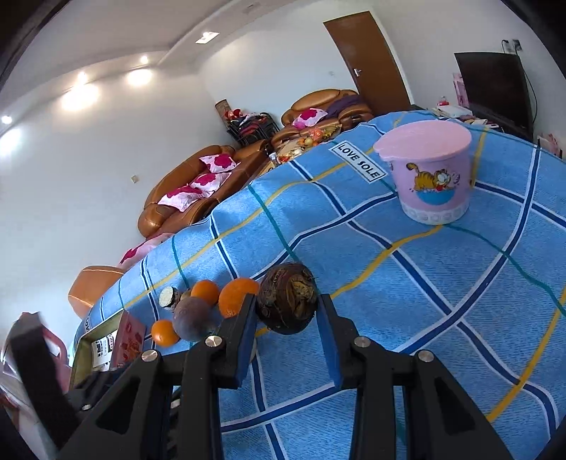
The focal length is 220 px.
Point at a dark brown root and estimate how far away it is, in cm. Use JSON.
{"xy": [287, 299], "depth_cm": 10.5}
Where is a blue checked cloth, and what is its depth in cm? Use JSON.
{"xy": [442, 301], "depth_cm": 12.9}
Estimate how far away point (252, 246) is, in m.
0.28
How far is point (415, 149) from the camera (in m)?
0.15
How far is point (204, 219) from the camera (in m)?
0.34
